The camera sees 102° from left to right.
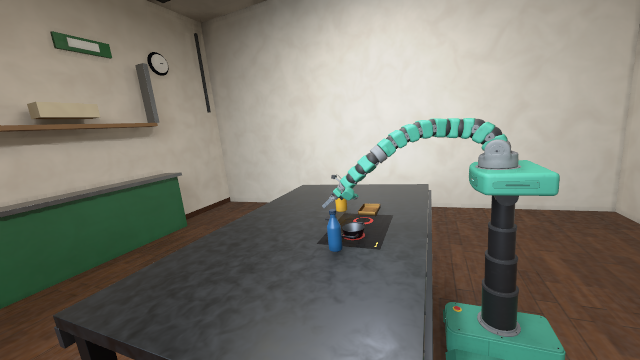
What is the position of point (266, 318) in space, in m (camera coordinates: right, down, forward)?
(-0.156, 0.403, 0.757)

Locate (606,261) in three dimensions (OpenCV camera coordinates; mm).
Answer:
(2513, 715, 2280)

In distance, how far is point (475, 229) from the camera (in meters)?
3.160

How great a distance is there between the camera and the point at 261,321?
0.747 metres

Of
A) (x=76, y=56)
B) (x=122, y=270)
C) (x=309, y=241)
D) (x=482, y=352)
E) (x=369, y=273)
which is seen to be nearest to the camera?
(x=369, y=273)

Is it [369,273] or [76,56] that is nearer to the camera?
[369,273]

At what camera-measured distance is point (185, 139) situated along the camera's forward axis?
4.692 meters

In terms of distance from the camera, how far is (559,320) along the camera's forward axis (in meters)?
1.702

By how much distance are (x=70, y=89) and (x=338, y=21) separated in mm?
3728

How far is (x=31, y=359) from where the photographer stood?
1806 mm

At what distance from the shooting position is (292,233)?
4.493 ft

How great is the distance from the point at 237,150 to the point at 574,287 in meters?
5.164

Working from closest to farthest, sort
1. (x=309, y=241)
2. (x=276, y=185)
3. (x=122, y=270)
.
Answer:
(x=309, y=241) < (x=122, y=270) < (x=276, y=185)

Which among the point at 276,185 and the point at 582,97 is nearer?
the point at 582,97

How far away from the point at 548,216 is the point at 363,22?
3.691 m

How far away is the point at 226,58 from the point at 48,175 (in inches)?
130.03

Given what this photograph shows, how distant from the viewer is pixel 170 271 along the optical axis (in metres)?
1.090

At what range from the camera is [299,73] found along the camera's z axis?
448.8 cm

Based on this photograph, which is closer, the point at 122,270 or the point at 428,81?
the point at 122,270

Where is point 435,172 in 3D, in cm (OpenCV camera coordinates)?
(177.4, -11.5, 399.3)

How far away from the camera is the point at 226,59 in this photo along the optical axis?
16.365ft

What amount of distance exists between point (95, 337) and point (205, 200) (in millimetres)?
4588

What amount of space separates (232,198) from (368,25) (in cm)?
419.4
